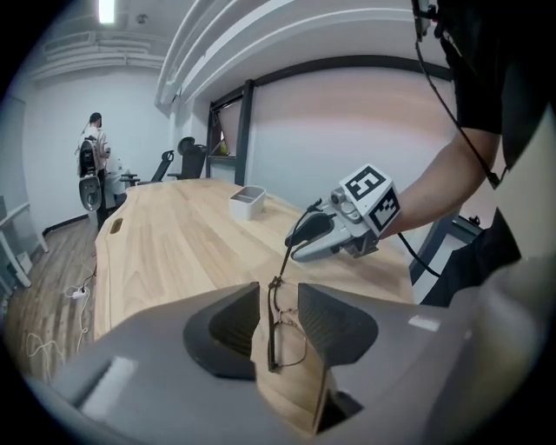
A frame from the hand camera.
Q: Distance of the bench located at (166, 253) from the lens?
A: 0.233 m
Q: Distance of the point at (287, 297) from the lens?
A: 0.199 m
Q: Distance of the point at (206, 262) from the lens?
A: 0.238 m
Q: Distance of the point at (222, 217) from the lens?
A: 0.429 m
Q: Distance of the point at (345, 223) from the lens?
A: 0.193 m
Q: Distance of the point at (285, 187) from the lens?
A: 1.157 m
